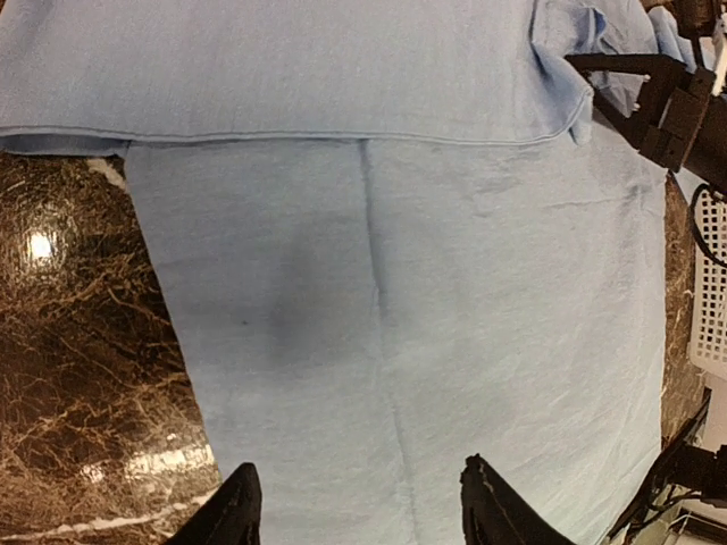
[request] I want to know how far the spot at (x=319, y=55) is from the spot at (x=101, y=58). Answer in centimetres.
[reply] It comes to 9.1 centimetres.
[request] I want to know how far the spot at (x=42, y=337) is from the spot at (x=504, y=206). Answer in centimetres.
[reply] It comes to 22.6 centimetres.
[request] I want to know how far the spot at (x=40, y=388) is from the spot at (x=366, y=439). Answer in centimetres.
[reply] It comes to 14.3 centimetres.
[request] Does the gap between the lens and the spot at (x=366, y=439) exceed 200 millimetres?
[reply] Nope.
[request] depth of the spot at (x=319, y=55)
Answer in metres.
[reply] 0.148 metres.
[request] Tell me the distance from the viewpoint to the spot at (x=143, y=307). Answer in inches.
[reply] Estimated at 5.2 inches.
